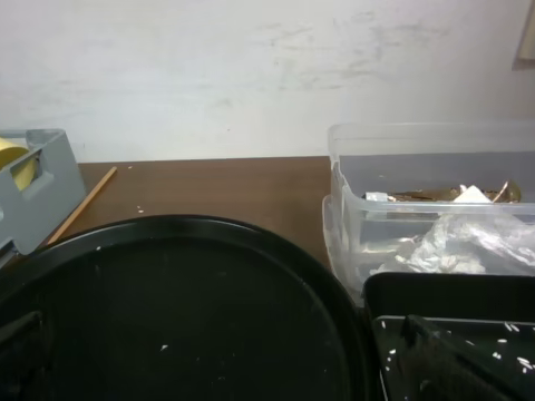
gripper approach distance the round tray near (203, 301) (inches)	7.6
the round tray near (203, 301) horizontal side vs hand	left
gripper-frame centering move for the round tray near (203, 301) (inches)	0.8 to the left, 6.1 down
